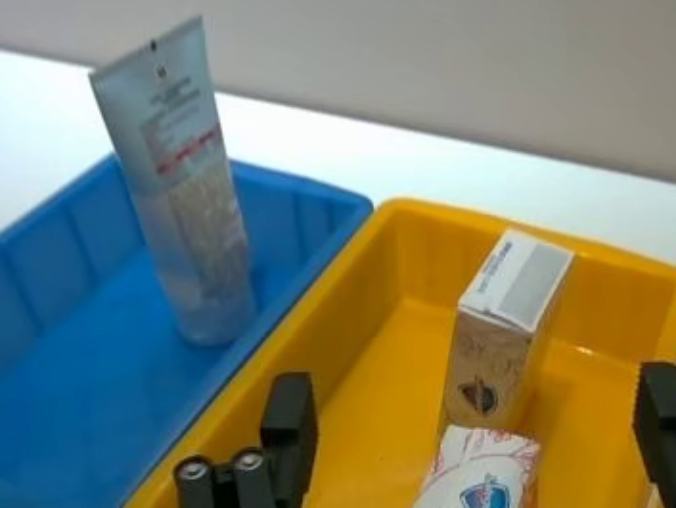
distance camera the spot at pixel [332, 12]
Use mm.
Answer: Approximately 603 mm
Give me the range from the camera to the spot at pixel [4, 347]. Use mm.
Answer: Approximately 455 mm
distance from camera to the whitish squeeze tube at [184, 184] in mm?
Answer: Approximately 367 mm
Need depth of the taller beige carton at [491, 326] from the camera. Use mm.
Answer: Approximately 313 mm
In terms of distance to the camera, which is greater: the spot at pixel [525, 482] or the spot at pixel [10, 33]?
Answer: The spot at pixel [10, 33]
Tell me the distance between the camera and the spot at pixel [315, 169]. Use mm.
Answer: Approximately 609 mm
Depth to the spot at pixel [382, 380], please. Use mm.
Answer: Approximately 426 mm
